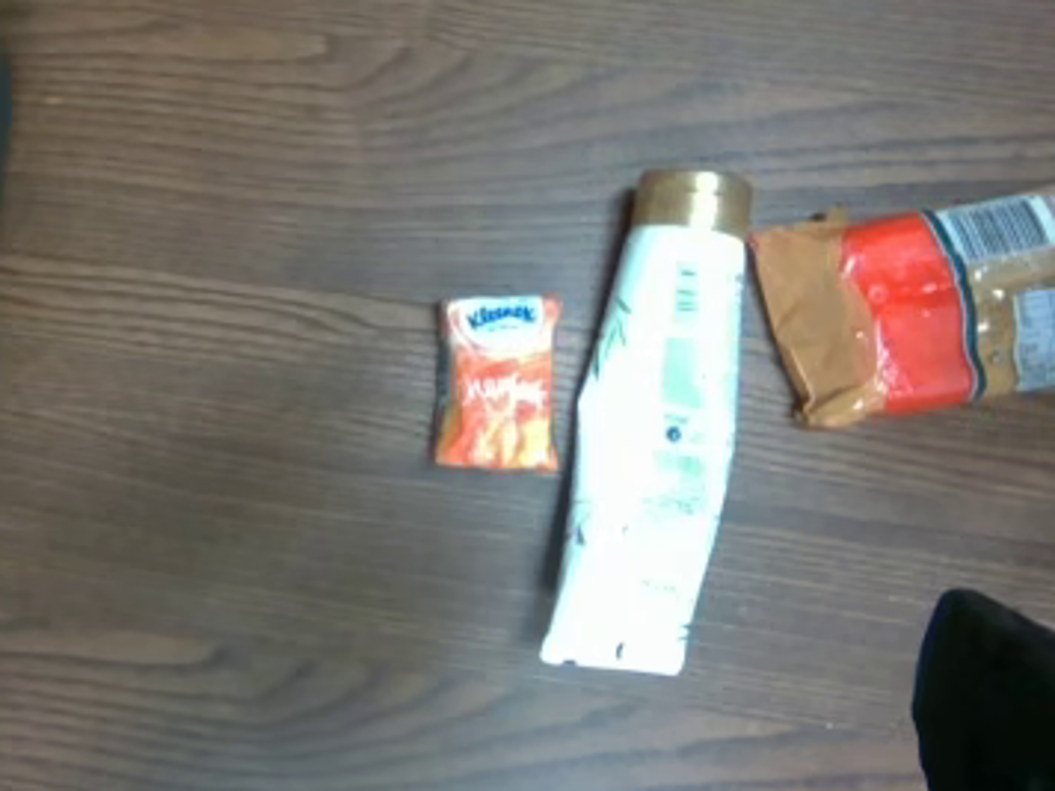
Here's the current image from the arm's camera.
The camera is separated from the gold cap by 0.411 m.
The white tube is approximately 0.062 m in width.
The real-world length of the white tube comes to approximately 0.208 m.
